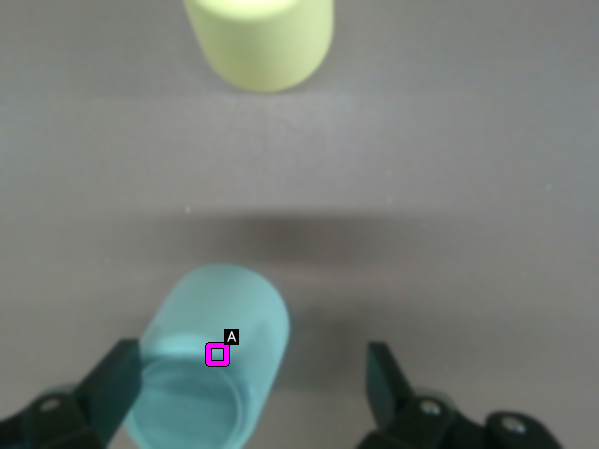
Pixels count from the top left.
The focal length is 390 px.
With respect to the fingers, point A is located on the left.
